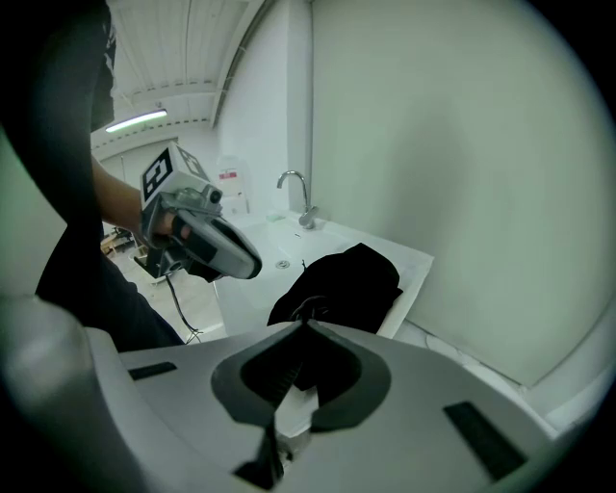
Q1. For the point at <255, 138> and the point at <251, 312>, which is farther from the camera?
A1. It's the point at <255, 138>.

Q2. Depth reading at the point at <244, 199>? Roughly is fine.
A2. Roughly 1562 millimetres from the viewpoint.

Q3. Quick one: how much further out is the point at <197, 221> than the point at <239, 340>? Roughly is fine.
A3. By about 53 millimetres.

Q4. distance camera the point at <212, 147>
Roughly is fine.
A4. Somewhere near 2926 millimetres.

Q5. In three-dimensional space, how far apart are the point at <251, 312> and the point at <244, 199>? Roughly is fine.
A5. About 1600 millimetres.

Q6. how far away is the point at <346, 170> from the camera in this shot
Roughly is fine.
A6. Close to 636 millimetres.

Q7. In the actual world, the point at <255, 138> is how far from the point at <197, 221>? Roughly is fine.
A7. Best guess: 1284 millimetres.

